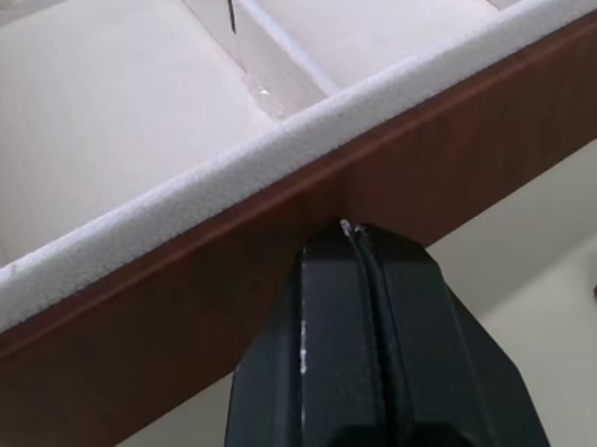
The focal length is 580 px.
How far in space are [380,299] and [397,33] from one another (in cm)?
11.7

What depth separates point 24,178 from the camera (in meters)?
0.15

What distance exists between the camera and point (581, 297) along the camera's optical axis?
13.0 cm

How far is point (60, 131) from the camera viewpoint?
6.22 inches

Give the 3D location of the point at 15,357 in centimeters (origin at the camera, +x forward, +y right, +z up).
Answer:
(7.8, -3.8, -1.8)

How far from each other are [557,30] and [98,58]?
13.0 cm

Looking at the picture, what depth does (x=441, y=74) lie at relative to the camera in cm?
9.2

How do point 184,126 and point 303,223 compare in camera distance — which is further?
point 184,126

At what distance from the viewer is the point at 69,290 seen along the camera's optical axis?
0.259 feet

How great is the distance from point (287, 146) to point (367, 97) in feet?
0.05

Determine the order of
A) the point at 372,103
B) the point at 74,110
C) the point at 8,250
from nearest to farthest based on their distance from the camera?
1. the point at 372,103
2. the point at 8,250
3. the point at 74,110

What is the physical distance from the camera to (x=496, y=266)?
13.4 centimetres

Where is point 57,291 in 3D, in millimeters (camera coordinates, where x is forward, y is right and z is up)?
(78, -32, -9)

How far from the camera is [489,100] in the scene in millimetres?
100

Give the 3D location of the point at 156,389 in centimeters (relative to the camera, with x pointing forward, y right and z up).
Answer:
(10.9, -2.6, -3.1)

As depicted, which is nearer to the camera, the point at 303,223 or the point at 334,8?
the point at 303,223

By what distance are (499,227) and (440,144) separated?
4.6 cm

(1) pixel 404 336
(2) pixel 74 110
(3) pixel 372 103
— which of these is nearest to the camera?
(1) pixel 404 336

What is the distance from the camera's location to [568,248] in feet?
0.45

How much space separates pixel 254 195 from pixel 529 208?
0.08 metres

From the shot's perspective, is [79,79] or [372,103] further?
[79,79]

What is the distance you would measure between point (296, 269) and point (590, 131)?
97mm

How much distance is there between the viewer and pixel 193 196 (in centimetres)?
8.1
